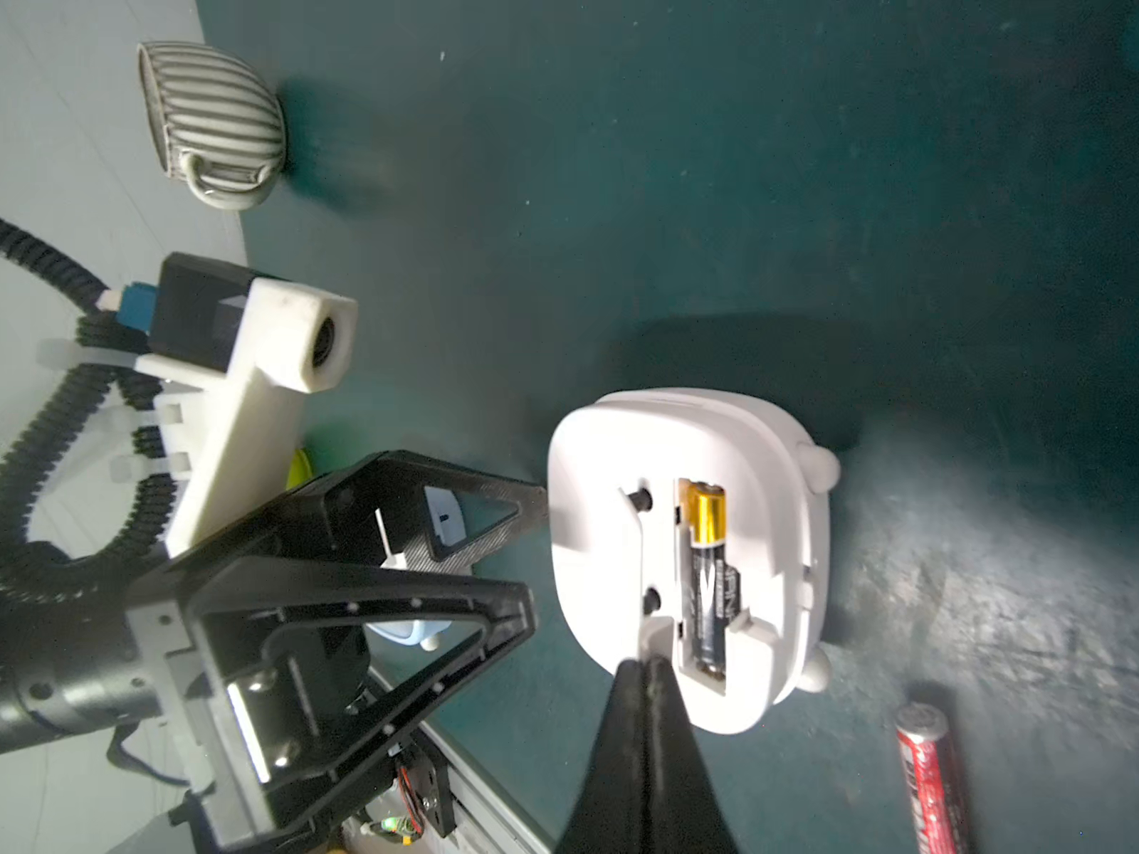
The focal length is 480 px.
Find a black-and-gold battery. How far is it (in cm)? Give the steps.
Pixel: (715, 582)
Opposite edges: (712, 485), (714, 677)
Size in pixels = √((714 − 712)² + (677 − 485)²) = 192 px
Physical size ≈ 5.4 cm
Distance = focal length × physical size / size in pixels = 480 × 5.4 / 192 = 13.5 cm
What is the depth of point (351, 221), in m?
0.35
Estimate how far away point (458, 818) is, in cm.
38.4
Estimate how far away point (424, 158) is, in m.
0.27
